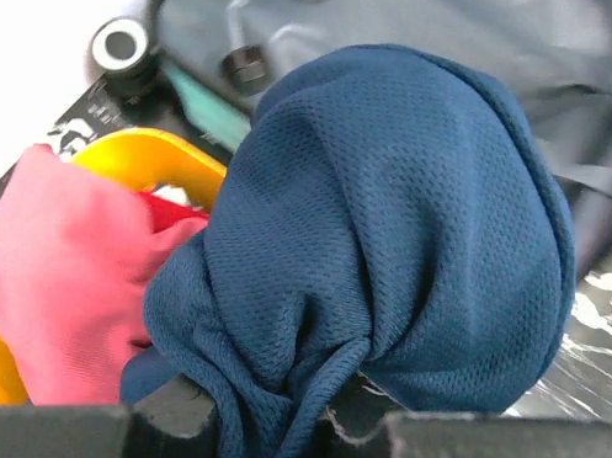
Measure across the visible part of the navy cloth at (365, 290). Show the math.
True size ≈ 8.3 cm
Edges: (217, 200), (527, 389)
Size in pixels = sqrt((527 - 217)^2 + (389 - 200)^2) = 363 px
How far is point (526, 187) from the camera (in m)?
0.101
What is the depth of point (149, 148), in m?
0.351
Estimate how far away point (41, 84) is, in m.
0.422
